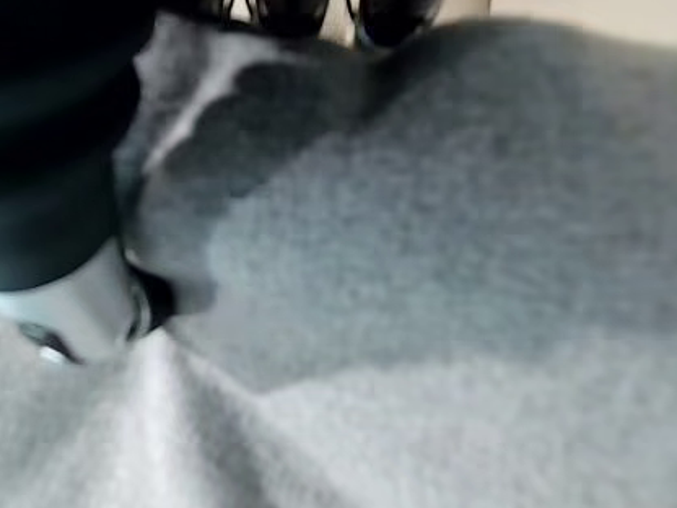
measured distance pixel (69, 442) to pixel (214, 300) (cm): 4.7
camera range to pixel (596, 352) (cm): 9.2
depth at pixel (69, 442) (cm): 10.5
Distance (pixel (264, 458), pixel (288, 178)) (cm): 5.7
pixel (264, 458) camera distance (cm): 10.5
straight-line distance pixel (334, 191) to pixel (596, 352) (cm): 4.9
